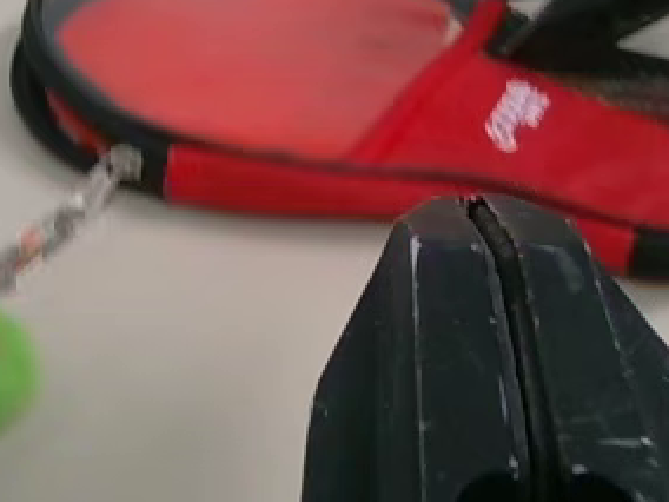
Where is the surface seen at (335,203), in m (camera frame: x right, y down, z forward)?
(0.000, -0.015, 0.286)

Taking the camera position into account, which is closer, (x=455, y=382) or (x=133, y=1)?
(x=455, y=382)

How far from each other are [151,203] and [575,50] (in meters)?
0.17

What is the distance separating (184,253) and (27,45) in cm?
10.5

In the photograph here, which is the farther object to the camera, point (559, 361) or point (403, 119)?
point (403, 119)

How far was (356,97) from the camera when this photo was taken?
1.093ft

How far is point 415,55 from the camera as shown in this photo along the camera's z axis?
14.05 inches

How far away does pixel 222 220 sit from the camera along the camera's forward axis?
29.0cm

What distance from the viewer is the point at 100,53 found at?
337mm

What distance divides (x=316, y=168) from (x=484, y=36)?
0.369ft

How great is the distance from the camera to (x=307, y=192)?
0.933 ft

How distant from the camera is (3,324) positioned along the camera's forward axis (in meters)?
0.25

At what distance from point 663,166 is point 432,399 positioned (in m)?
0.26

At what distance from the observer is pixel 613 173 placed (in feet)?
0.97

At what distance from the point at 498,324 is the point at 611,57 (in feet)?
1.02

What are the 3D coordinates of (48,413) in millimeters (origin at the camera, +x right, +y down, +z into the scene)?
(-69, 39, 235)

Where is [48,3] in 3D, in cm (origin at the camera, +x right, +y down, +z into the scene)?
(-10.6, -9.2, 34.5)

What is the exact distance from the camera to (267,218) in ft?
0.96

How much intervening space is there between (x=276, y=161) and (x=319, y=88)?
64 mm

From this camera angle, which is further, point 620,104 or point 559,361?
point 620,104

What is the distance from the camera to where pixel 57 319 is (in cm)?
25.7
